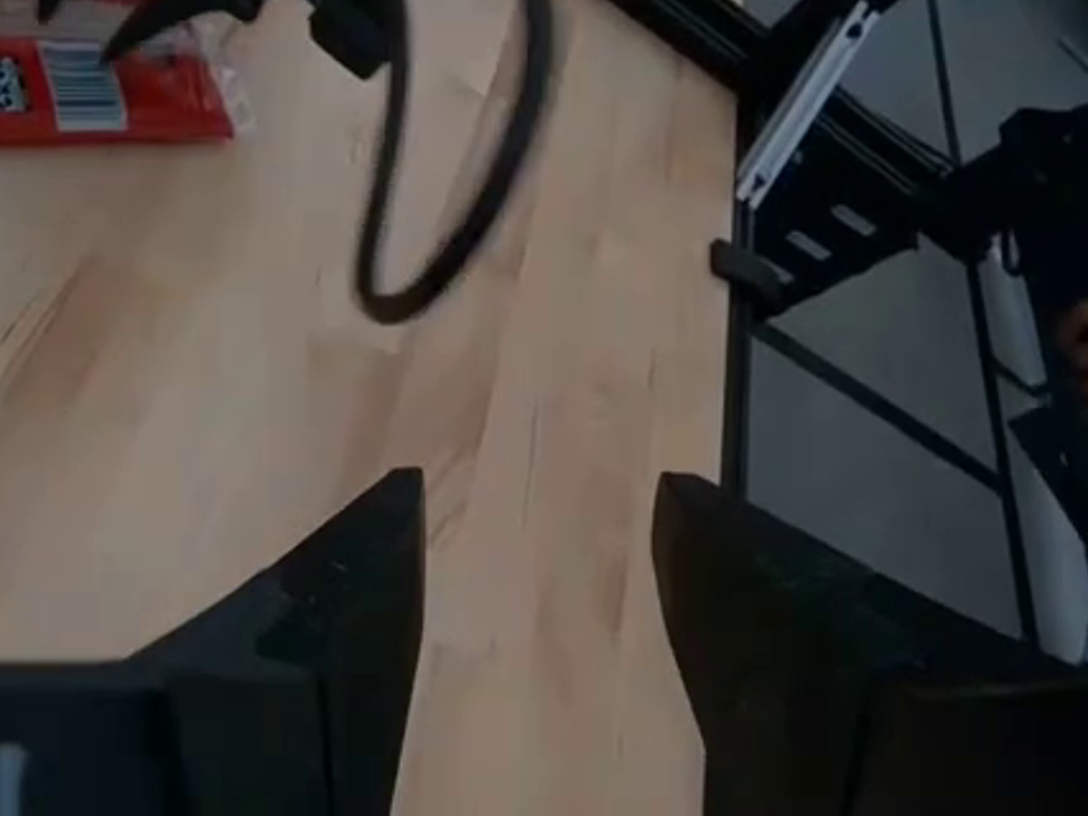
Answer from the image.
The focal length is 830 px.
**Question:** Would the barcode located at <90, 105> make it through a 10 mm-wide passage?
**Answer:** No

